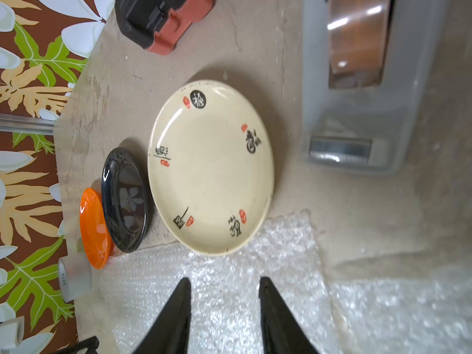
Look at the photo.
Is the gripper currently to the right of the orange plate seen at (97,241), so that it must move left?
yes
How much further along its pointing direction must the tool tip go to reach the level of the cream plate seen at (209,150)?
5.1 inches
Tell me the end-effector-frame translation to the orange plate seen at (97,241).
left 10.1 inches / down 8.0 inches / forward 9.5 inches
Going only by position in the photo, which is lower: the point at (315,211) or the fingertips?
the fingertips
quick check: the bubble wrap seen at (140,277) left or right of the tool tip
left
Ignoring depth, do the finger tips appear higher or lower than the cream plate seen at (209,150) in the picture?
lower
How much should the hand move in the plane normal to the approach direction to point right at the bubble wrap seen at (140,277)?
left 5.2 inches / down 7.4 inches
